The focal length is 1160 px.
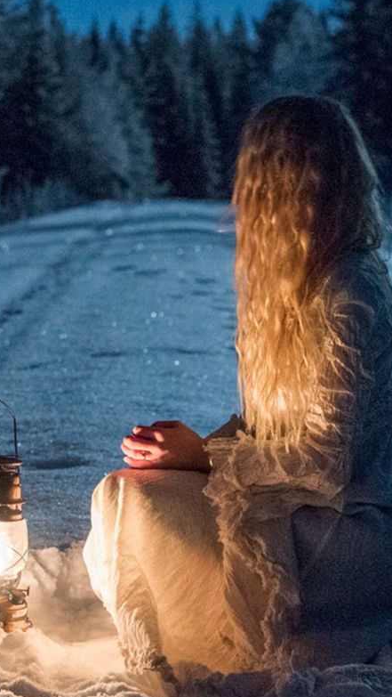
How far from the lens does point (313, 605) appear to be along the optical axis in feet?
7.84

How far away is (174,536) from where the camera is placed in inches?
99.5

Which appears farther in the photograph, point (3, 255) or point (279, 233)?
point (3, 255)

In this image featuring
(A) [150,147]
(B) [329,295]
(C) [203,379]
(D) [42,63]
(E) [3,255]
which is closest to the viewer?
(B) [329,295]

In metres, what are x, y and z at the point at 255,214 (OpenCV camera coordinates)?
(0.13, -0.29, 2.53)

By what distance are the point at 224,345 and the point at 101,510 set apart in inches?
196

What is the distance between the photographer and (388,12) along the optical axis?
58.6 feet

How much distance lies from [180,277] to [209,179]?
2039cm

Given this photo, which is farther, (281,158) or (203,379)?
(203,379)

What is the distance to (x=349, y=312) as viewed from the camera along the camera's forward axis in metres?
2.36

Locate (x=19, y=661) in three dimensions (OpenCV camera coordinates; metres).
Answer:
(-0.40, 0.71, 2.61)

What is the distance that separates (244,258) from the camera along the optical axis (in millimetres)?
2605

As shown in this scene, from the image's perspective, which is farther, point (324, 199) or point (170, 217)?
point (170, 217)

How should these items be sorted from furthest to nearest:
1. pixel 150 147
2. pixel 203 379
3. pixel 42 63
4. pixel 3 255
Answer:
pixel 150 147 > pixel 42 63 > pixel 3 255 > pixel 203 379

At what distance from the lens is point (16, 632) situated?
109 inches

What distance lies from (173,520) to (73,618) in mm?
698

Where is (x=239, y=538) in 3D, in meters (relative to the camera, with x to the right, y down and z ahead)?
(0.09, 0.39, 2.41)

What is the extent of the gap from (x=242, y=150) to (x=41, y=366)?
4.48m

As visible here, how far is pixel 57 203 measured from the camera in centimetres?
2430

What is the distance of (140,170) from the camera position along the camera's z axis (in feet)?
98.4

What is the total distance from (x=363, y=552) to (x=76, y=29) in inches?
1317

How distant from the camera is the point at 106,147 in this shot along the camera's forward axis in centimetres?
2838

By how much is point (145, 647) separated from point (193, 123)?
28.5m
